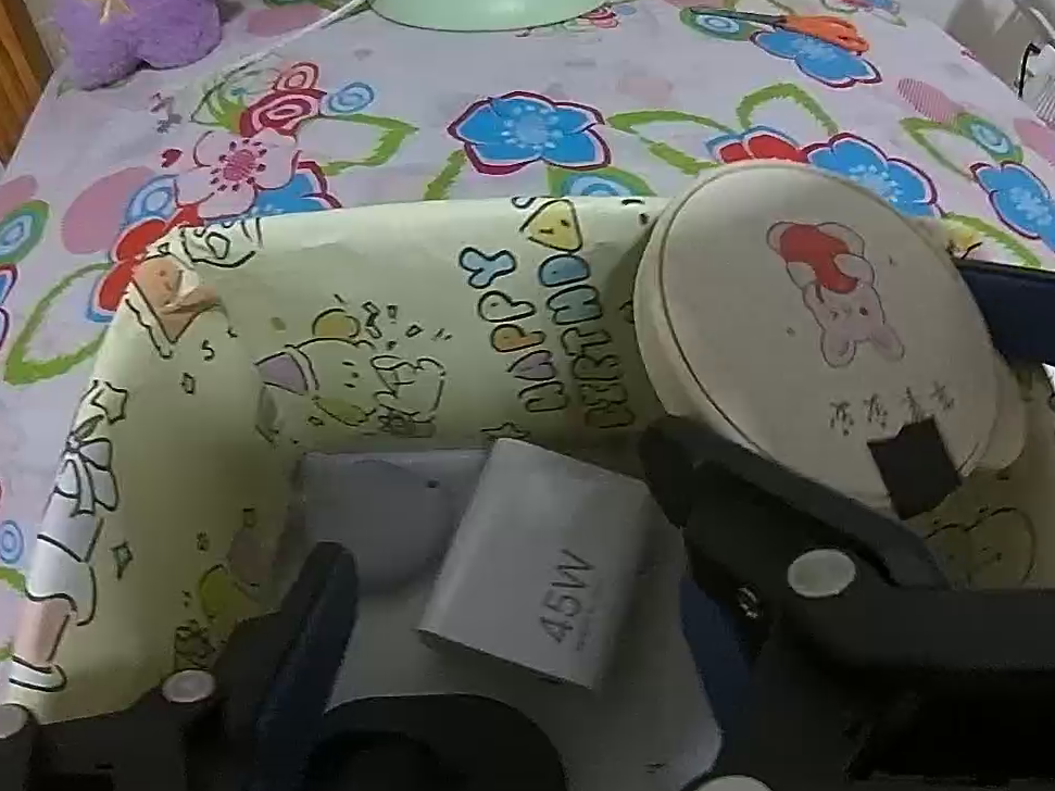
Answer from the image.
Camera directions only: what left/right, up/down and forward/back move takes the white charger near column 545, row 554 to the round case near column 799, row 318? In millimeters, please. Answer: right 41 millimetres; up 52 millimetres; back 50 millimetres
Is the 60 millimetres opening of the gripper wide enough for the white charger near column 545, row 554? Answer: yes
